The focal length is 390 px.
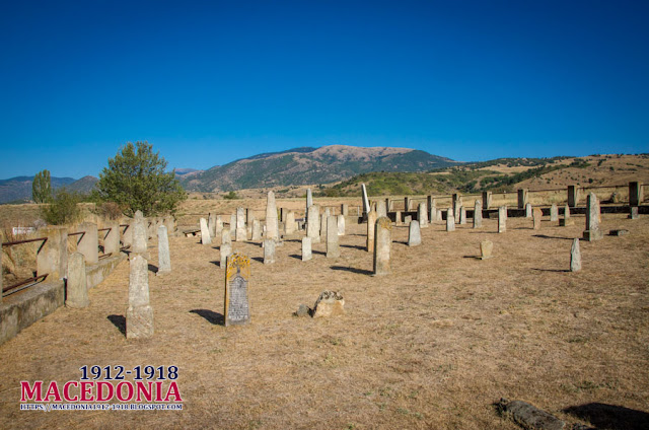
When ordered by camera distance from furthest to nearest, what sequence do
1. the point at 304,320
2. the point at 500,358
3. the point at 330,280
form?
1. the point at 330,280
2. the point at 304,320
3. the point at 500,358

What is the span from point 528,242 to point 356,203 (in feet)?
108

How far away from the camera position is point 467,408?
4.63 metres

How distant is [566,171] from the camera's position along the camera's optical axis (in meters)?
56.7

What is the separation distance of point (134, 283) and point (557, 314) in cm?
832

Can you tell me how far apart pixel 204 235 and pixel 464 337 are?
15632 mm

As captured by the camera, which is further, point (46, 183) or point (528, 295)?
point (46, 183)

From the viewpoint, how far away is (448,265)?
43.2 feet

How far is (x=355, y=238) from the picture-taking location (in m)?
19.9

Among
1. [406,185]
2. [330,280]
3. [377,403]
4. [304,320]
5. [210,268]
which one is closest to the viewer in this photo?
[377,403]

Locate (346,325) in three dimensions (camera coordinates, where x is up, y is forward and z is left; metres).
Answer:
(-2.25, 7.91, -0.45)

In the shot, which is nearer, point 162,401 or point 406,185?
point 162,401

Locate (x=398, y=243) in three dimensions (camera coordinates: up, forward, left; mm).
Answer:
(-1305, 17469, -3320)

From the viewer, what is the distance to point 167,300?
10406 millimetres

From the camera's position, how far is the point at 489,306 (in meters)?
8.52

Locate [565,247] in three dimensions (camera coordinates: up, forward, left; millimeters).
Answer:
(-1205, 14141, -8803)

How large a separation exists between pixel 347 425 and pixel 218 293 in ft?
24.7

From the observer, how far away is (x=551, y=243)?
15.1 metres

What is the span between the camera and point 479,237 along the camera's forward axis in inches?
700

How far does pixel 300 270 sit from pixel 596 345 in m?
9.28

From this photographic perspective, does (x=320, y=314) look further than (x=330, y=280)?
No

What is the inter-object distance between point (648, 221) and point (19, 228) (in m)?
30.1

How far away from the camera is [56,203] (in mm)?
28172
